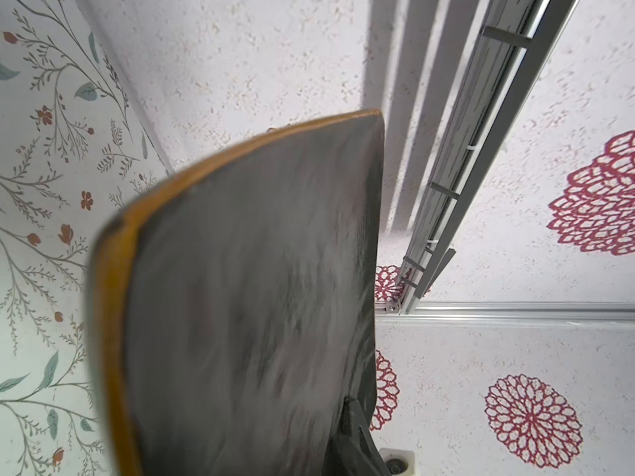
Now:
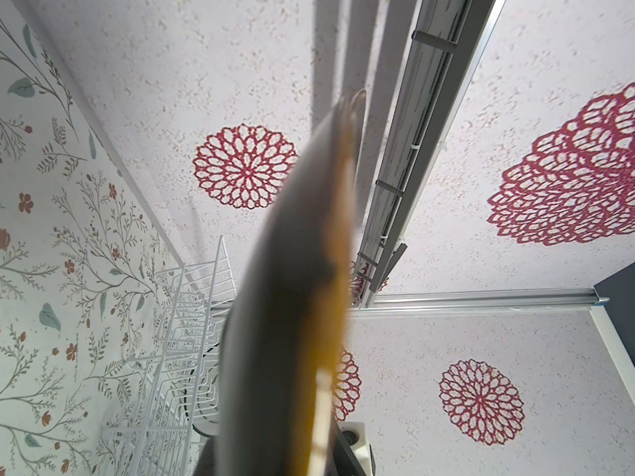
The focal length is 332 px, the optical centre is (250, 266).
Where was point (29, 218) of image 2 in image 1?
[89, 214]
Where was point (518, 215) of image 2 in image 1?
[583, 221]
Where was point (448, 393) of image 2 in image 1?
[494, 409]
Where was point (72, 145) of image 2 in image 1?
[127, 146]
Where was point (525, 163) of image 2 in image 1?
[596, 165]
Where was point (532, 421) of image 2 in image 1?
[592, 446]
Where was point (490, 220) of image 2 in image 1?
[550, 226]
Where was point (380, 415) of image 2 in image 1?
[419, 426]
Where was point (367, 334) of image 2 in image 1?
[407, 342]
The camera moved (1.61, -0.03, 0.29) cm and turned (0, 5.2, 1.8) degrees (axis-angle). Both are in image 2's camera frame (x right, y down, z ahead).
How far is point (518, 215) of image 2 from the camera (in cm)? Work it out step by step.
Same point in image 1: (583, 221)
Lens distortion: small
Without the rotation = (583, 221) rotated by (0, -5.2, -1.8) degrees = (526, 215)
Parallax in x = 526 - 518 = 8 px, too small to triangulate
Estimated depth ≈ 58.0 cm
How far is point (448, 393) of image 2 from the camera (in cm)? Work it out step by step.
Same point in image 1: (494, 409)
Lens distortion: small, but non-square pixels can throw off triangulation
Estimated depth ≈ 77.3 cm
